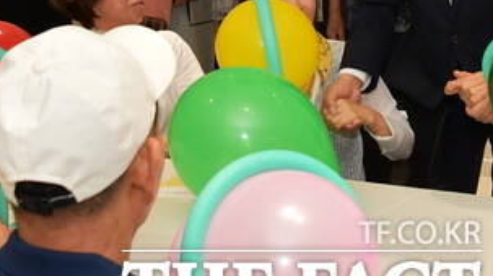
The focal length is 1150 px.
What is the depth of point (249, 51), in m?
2.705
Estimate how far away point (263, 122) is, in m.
2.117
